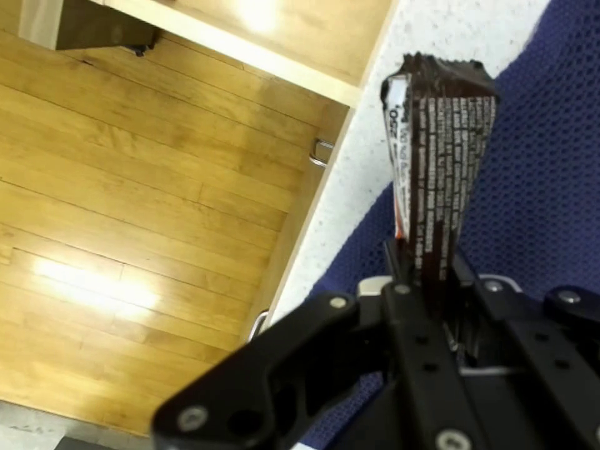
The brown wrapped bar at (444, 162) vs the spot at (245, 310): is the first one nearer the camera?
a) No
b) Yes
b
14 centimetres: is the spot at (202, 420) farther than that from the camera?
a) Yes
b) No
b
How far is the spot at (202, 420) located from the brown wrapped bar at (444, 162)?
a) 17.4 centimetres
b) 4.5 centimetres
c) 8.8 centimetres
c
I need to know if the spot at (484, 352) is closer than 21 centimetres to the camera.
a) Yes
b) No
a
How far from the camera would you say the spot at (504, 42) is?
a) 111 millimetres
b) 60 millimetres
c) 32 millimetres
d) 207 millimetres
d
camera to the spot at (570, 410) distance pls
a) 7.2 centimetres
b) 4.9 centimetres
a
